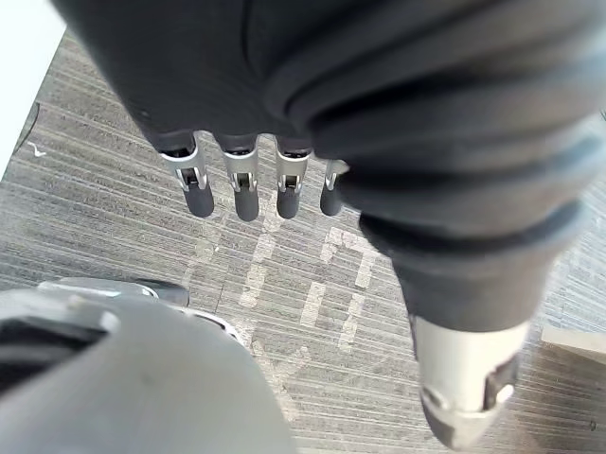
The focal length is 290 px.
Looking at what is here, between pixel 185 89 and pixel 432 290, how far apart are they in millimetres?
81

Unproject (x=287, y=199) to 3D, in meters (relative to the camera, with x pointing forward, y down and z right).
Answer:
(0.194, -0.025, -0.016)

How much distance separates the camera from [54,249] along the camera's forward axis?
22.76 inches

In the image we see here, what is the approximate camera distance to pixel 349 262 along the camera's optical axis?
81.3 cm

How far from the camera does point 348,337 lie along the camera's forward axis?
0.792 metres

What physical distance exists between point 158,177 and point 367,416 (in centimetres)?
82.5

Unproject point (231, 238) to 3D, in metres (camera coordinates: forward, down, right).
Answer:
(0.704, 0.009, -0.195)

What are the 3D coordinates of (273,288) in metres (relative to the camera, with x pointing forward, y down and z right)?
(0.728, 0.135, -0.096)

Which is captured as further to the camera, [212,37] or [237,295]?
[237,295]

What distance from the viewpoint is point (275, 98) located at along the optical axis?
0.223 feet

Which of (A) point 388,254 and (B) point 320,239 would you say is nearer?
(A) point 388,254

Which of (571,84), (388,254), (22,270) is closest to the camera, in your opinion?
(571,84)

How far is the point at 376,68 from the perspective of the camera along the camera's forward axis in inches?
2.00

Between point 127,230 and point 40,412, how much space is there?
21.47 inches

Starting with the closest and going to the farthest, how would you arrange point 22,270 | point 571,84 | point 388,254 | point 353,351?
point 571,84 < point 388,254 < point 22,270 < point 353,351

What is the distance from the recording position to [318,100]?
0.061m

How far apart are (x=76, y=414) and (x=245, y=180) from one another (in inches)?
6.44

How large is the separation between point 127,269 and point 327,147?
69.0 centimetres

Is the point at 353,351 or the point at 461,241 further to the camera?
the point at 353,351

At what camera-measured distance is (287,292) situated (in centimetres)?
74.0

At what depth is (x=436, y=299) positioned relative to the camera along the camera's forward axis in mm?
73

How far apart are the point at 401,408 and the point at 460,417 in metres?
0.894

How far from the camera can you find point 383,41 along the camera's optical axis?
0.154ft
